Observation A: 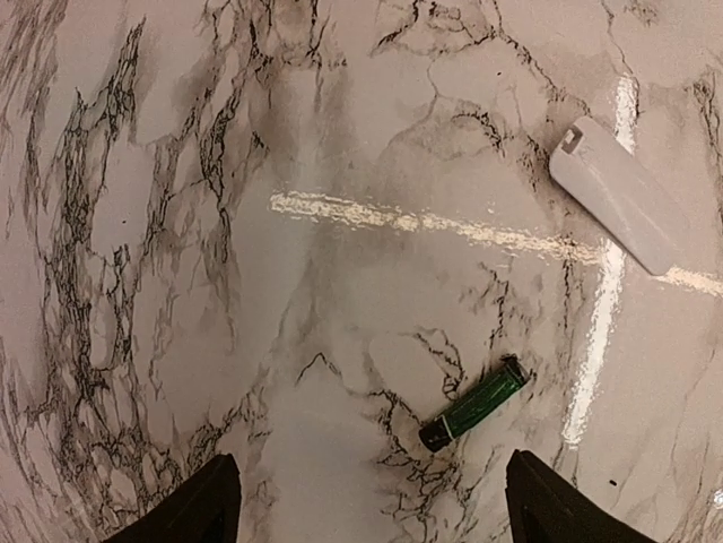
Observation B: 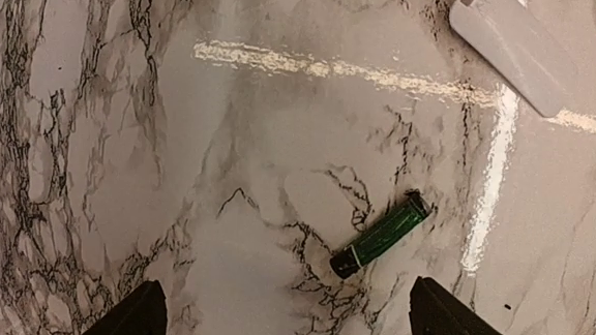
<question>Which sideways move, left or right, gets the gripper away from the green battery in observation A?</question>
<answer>Left.</answer>
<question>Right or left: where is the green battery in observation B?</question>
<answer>Right.</answer>
